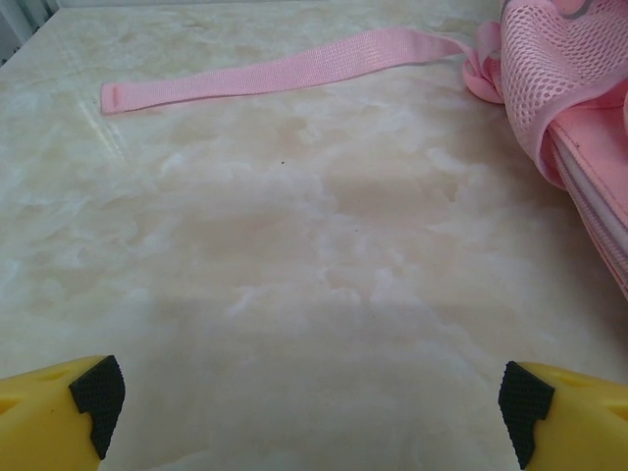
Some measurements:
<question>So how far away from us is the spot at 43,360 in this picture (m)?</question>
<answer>0.160 metres.</answer>
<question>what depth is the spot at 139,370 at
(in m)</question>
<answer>0.155 metres.</answer>
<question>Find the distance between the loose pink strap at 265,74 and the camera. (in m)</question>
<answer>0.282 metres.</answer>
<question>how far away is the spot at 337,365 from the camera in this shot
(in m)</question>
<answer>0.152 metres.</answer>
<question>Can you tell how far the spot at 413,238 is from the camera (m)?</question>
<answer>0.186 metres.</answer>
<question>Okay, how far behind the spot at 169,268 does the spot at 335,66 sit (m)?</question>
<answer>0.098 metres.</answer>
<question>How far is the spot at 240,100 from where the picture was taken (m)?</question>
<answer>0.264 metres.</answer>
